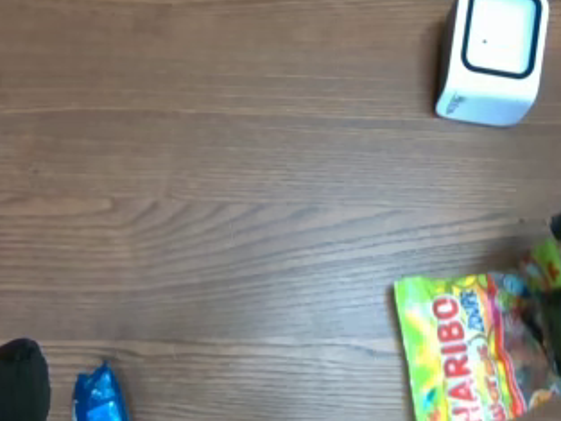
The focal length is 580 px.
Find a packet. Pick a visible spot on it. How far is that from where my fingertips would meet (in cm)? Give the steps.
Where the fingertips would meet: at (343, 373), depth ≈ 9.5 cm
Packet: at (481, 375), depth ≈ 50.5 cm
Ahead = object depth - fingertip depth = 50.5 - 9.5 = 41.0 cm
Right of the fingertips ≈ 11.6 cm
Down from the fingertips ≈ 14.7 cm
Total distance = √(ahead² + right² + down²) = √(41.0² + 11.6² + 14.7²) = 45.1 cm
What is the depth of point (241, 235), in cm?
53.2
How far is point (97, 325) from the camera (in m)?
0.490
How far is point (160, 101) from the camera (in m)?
0.562
